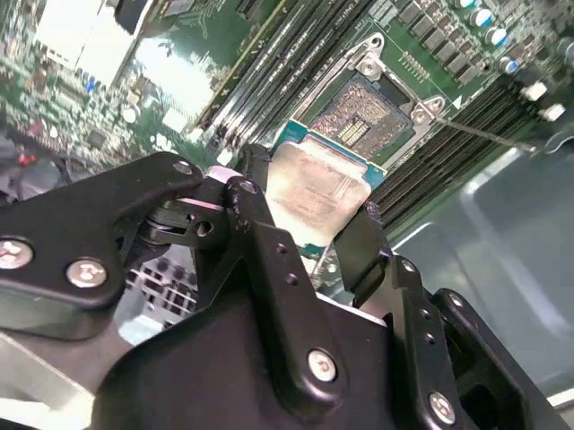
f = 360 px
the spot at (447,173) further than 10 centimeters from cam
Yes.
Can you tell how far the spot at (47,245) is from the camera in centimetres? No need to be exact. Just the number.
6
Could you work out the distance between the spot at (116,103) and the spot at (495,387) in centimetres? No need to be exact. Just the number.
24
i need the depth for the spot at (116,103)
Measure in centimetres. No need to be exact. Just the number.
23
